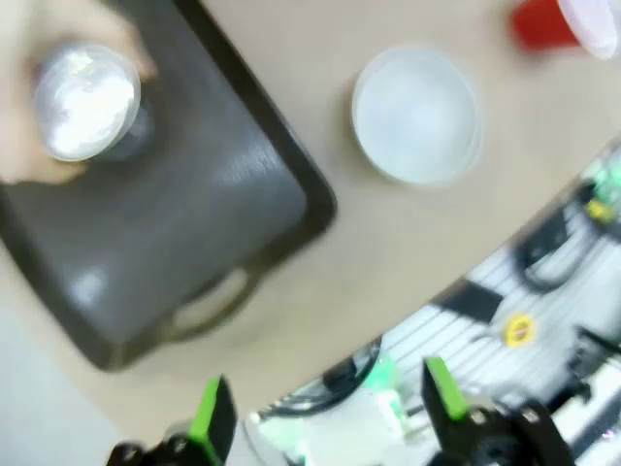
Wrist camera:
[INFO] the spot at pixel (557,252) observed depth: 21 in.
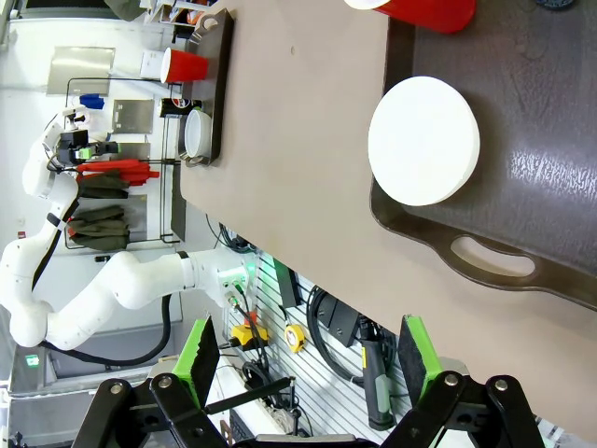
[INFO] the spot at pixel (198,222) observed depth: 149 in.
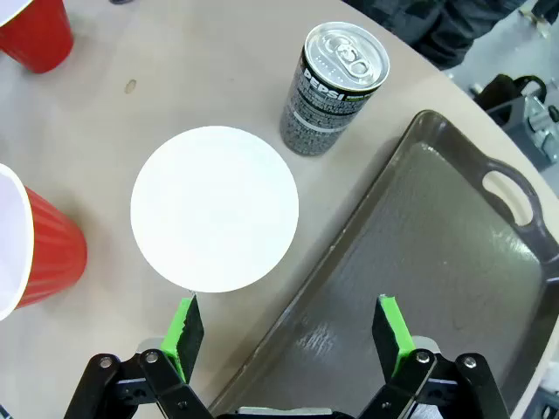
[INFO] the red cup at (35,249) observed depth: 5 in.
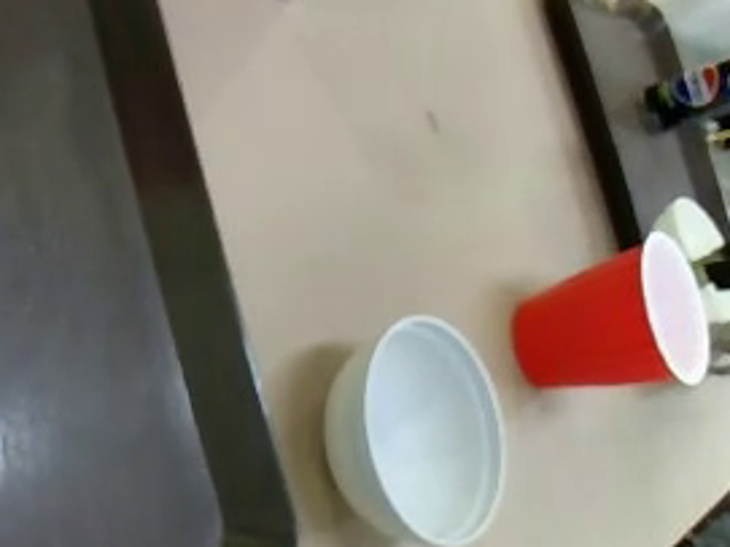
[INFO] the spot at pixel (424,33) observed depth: 26 in.
